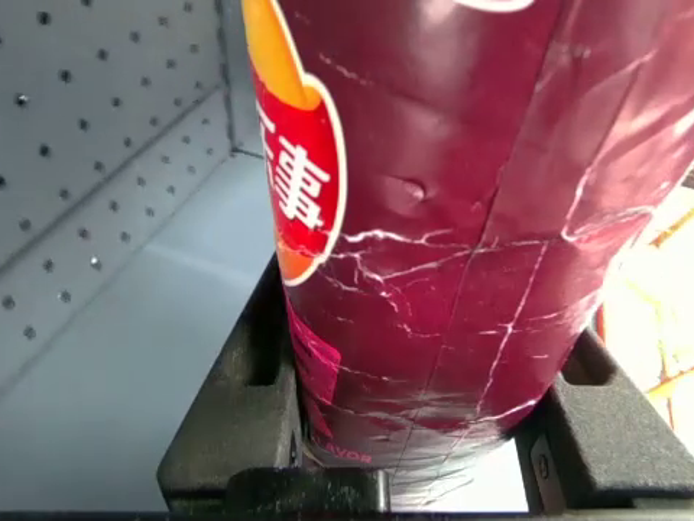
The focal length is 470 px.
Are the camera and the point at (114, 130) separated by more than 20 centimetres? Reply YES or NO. YES.
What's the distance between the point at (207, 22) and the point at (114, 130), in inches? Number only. 3.9
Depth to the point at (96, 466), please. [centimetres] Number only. 19.6
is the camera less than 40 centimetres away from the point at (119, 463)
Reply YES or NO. YES.
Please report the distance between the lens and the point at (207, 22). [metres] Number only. 0.300
